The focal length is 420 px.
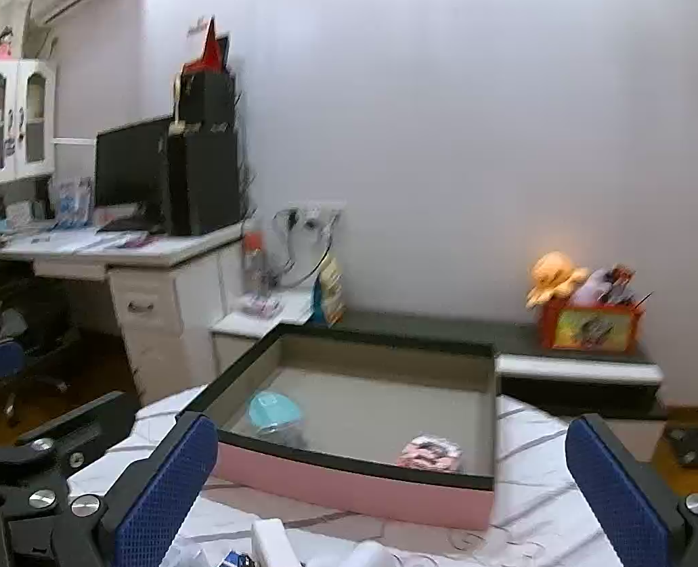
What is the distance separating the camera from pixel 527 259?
1331 millimetres

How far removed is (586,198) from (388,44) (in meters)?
0.85

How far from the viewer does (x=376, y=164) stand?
1.40m

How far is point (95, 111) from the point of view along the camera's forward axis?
1.74m

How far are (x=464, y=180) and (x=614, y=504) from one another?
1.35 m

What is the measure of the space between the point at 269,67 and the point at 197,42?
303 millimetres

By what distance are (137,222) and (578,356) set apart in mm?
1752

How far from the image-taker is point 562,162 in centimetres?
120.3

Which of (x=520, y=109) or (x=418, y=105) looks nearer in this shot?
(x=520, y=109)

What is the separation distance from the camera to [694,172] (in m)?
1.04

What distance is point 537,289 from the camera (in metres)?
1.23

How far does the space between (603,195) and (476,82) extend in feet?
1.87

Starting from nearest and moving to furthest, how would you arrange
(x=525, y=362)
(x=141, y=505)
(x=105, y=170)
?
(x=141, y=505) < (x=525, y=362) < (x=105, y=170)

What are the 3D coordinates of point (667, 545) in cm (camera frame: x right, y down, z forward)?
(5.7, 4.8, 4.7)

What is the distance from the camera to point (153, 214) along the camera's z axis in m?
1.63

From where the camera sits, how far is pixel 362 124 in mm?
1375

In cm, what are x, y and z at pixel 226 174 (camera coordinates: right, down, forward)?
(-44.1, -38.7, 141.7)

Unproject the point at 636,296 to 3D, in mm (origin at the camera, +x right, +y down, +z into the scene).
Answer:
(1018, 39, 1236)

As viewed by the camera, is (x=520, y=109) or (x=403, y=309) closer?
(x=520, y=109)

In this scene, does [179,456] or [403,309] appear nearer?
[179,456]

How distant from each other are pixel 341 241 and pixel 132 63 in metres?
1.36

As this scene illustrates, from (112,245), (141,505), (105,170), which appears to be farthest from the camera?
(105,170)

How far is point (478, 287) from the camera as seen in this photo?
141.3 centimetres
